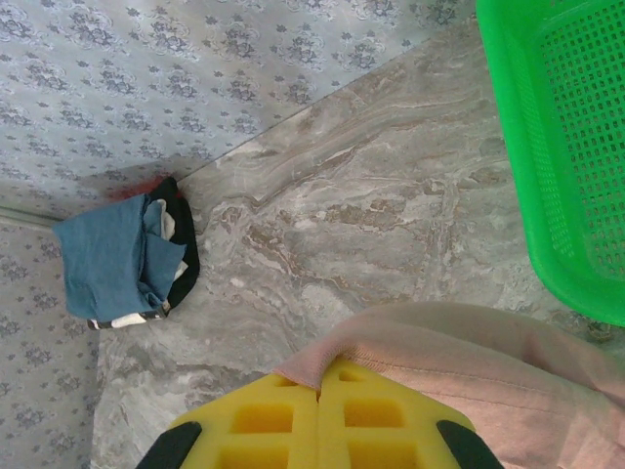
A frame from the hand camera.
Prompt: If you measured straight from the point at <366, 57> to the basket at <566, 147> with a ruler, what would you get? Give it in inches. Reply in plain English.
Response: A straight line from the point at <366, 57> to the basket at <566, 147> would be 11.4 inches long.

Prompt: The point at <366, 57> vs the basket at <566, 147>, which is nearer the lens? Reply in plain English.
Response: From the camera's viewpoint, the closer of the point at <366, 57> and the basket at <566, 147> is the basket at <566, 147>.

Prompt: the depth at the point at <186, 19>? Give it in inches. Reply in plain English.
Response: The distance from the camera to the point at <186, 19> is 17.8 inches.

